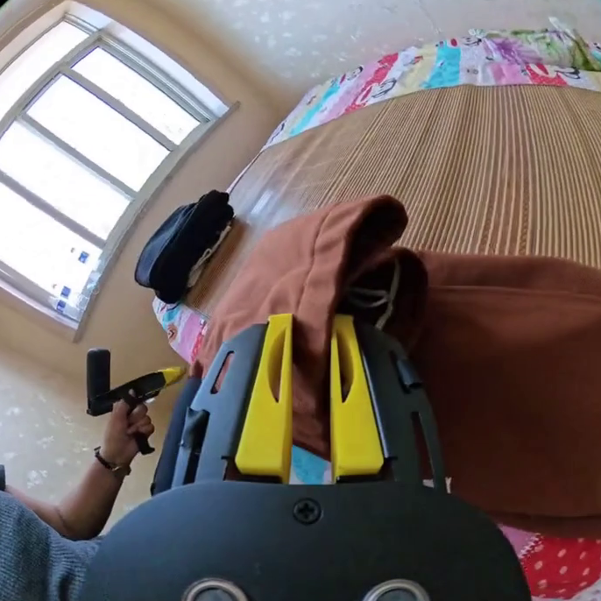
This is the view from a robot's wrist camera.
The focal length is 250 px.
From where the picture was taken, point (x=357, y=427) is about 0.07m away.
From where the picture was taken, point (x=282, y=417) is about 0.07m away.
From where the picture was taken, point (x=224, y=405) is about 0.07m away.
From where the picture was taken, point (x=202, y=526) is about 0.04m away.
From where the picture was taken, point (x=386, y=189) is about 0.48m away.
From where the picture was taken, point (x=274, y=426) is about 0.07m away.
